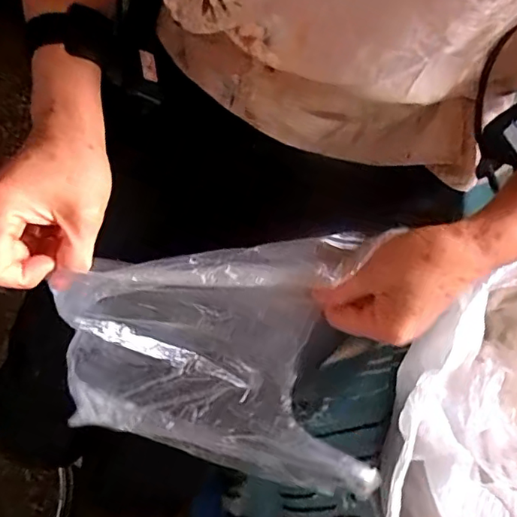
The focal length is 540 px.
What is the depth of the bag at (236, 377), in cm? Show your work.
Endpoints: (70, 424), (402, 231)
Real size ≈ 29.4 cm
Size in the image = √((402 - 70)² + (424 - 231)²) = 384 px
Depth = focal length · real size / size in the image = 540 · 29.4 / 384 = 41.3 cm
